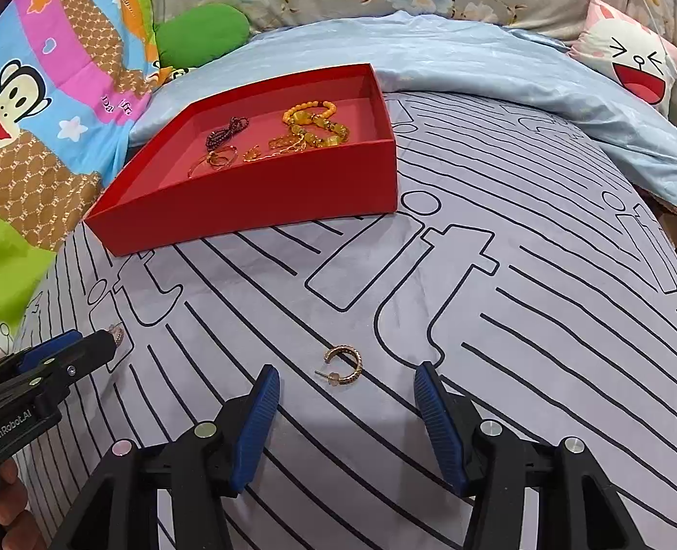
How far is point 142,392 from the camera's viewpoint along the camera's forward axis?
0.441 feet

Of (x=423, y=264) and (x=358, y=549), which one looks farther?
(x=423, y=264)

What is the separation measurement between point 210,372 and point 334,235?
105 mm

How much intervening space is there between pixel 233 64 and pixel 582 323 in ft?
2.483

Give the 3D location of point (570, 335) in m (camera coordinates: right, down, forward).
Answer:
(0.116, 0.028, 0.114)

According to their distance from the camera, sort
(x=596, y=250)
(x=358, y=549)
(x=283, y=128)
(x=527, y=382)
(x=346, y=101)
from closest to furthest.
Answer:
(x=358, y=549)
(x=527, y=382)
(x=596, y=250)
(x=283, y=128)
(x=346, y=101)

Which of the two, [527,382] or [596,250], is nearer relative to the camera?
[527,382]

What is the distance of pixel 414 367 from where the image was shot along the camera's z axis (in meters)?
0.124

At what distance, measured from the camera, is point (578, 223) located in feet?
0.513

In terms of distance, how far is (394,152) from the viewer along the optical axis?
0.147 m

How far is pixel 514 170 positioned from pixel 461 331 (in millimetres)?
156

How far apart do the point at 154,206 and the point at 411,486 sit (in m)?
0.214

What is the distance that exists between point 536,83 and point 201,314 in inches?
18.35

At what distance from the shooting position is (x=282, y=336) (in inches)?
5.68

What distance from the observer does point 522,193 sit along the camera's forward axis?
0.594 feet

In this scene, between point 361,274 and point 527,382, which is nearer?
point 527,382

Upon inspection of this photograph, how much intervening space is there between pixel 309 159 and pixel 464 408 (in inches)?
5.33

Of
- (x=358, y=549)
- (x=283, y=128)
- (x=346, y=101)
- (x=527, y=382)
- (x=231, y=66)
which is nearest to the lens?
(x=358, y=549)

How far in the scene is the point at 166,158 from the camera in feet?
0.936

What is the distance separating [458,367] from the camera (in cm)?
11.9

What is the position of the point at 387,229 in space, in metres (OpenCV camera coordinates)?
(0.029, -0.027, 0.176)

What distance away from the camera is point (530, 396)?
0.103 m

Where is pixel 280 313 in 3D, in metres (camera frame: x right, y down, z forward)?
(-0.030, 0.020, 0.152)
